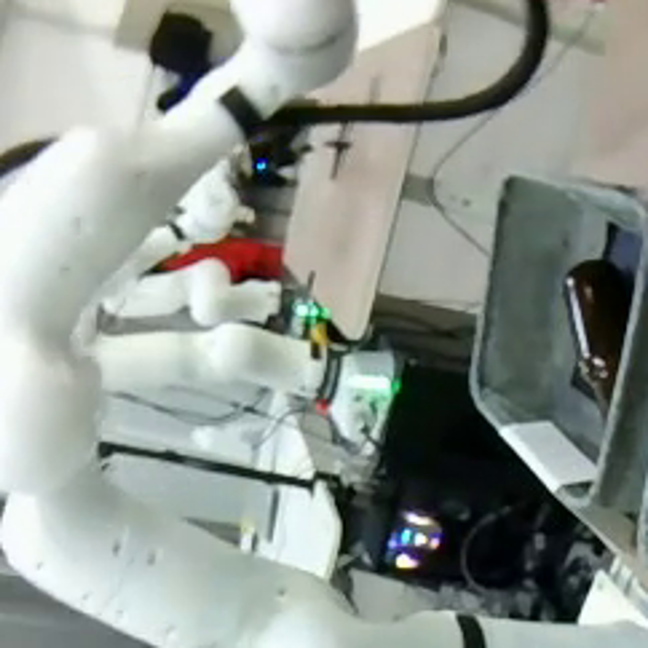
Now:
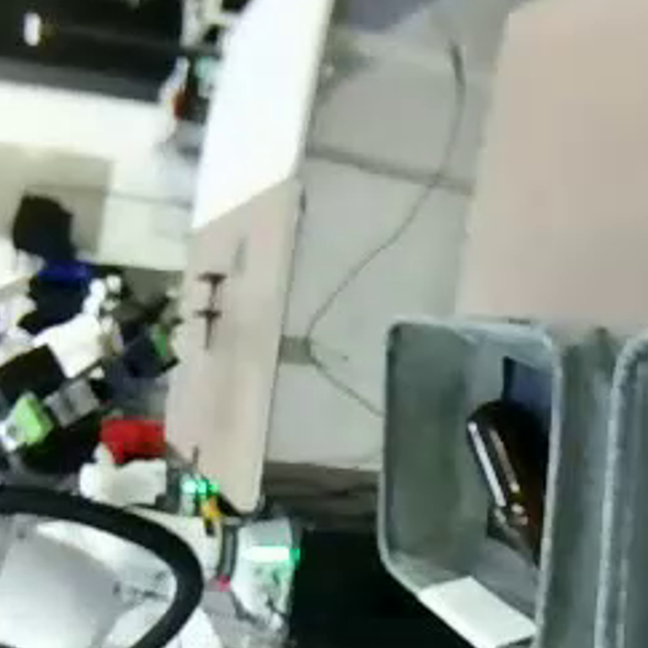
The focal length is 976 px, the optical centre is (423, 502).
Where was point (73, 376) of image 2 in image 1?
[198, 192]
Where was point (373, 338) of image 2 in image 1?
[492, 187]
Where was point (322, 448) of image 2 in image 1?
[434, 288]
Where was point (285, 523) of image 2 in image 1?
[389, 355]
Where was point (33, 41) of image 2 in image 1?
out of view
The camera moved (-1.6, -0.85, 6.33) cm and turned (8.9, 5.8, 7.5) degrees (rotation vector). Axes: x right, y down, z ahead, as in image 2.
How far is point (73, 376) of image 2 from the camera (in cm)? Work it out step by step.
In image 1: (198, 192)
Lens distortion: too large to triangulate
Estimated depth ≈ 62.5 cm
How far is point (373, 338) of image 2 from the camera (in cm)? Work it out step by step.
In image 1: (492, 187)
Lens distortion: too large to triangulate
Estimated depth ≈ 206.0 cm
